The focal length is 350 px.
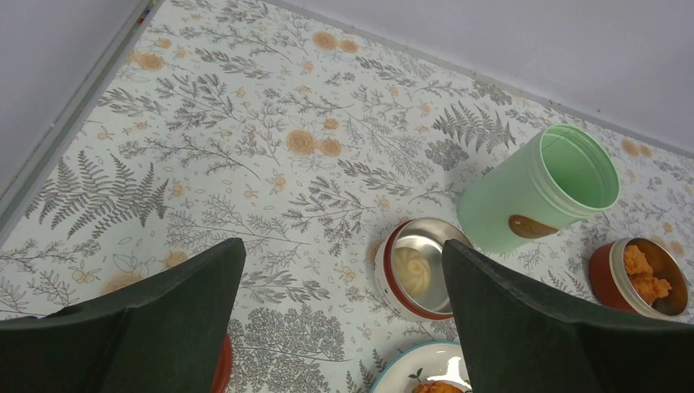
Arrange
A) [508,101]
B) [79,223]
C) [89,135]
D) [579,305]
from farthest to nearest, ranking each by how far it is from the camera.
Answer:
[508,101]
[89,135]
[79,223]
[579,305]

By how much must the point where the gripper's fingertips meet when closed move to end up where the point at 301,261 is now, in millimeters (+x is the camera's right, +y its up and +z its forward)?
(-52, -51, 253)

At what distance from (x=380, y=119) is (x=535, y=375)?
47.6cm

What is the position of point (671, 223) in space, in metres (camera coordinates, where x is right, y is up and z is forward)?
(0.569, -0.041, 0.613)

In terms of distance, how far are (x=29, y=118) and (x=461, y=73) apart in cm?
62.4

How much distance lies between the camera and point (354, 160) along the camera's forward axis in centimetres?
48.1

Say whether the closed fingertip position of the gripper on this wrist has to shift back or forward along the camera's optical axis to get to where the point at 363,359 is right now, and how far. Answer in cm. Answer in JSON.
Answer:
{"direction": "forward", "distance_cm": 22.8}

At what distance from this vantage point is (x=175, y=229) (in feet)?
1.24

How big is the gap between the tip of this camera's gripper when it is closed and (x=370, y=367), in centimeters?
27.8

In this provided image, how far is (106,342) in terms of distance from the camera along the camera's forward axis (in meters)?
0.07

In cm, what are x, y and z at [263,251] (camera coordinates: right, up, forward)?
(-9.5, -5.8, 39.6)

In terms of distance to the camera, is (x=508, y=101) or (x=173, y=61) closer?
(x=173, y=61)

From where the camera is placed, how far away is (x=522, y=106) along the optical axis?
0.63 m

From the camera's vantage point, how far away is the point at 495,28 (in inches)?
22.58

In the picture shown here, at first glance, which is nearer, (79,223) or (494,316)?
(494,316)

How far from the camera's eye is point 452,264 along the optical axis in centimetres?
13.6

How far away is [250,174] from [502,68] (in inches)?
19.77

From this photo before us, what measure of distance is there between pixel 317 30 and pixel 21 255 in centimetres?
48.0

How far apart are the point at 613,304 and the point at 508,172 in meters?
0.26

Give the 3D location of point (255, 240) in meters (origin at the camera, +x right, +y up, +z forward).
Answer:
(-0.105, -0.045, 0.398)

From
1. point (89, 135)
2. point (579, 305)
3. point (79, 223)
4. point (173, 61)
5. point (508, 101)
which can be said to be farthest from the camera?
point (508, 101)

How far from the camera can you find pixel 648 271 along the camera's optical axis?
1.644 feet

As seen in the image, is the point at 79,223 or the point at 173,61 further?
the point at 173,61

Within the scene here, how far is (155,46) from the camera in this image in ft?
1.54

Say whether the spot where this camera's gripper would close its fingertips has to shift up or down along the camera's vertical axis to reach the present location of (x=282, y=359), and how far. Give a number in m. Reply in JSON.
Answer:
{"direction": "down", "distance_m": 0.142}

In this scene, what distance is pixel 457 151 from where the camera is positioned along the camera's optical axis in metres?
0.54

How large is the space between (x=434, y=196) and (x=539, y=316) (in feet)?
1.41
